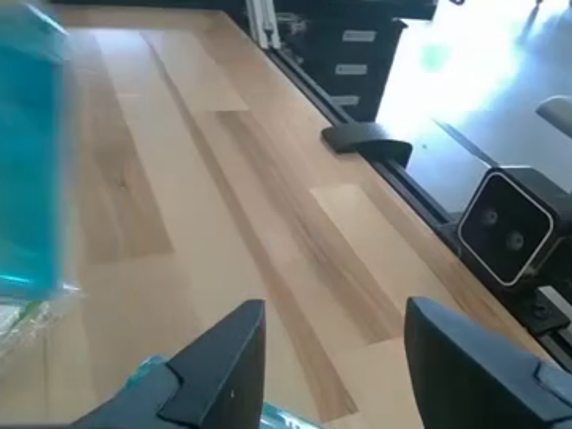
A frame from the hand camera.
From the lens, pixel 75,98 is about 13.6 inches away.
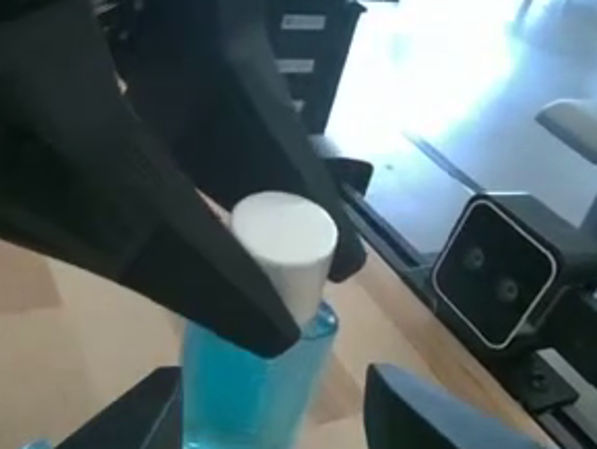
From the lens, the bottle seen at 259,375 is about 6.2 inches away.
